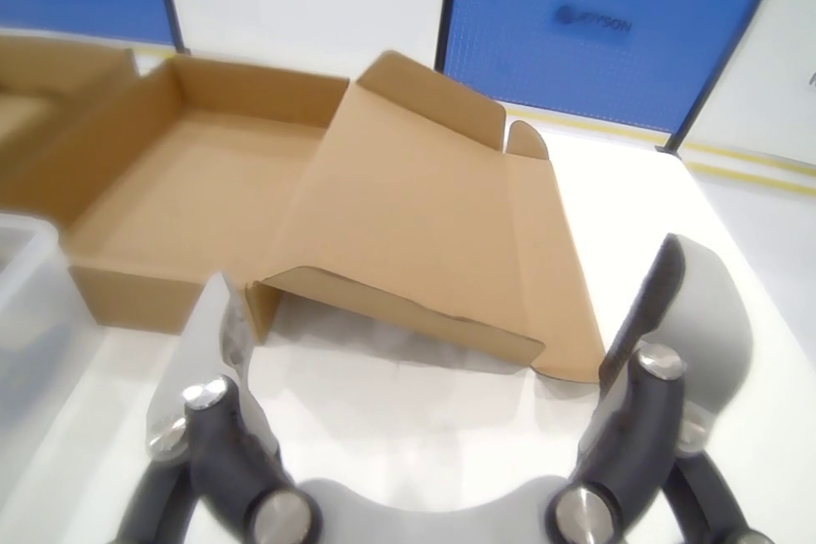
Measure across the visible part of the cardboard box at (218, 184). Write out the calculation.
Physical span ≈ 49.0 cm
Edge pixels: (27, 162), (567, 226)
Span in the image = √((567 − 27)² + (226 − 162)²) = 544 px
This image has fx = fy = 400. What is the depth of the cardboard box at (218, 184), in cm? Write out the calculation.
Distance from the camera = focal length × physical span / span in the image = 400 × 49.0 / 544 = 36.0 cm
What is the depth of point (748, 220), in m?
2.117
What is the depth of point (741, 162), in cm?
257.8
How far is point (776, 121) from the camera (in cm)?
239.3
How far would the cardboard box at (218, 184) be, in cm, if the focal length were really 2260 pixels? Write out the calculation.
Distance from the camera = focal length × physical span / span in the image = 2260 × 49.0 / 544 = 203.6 cm
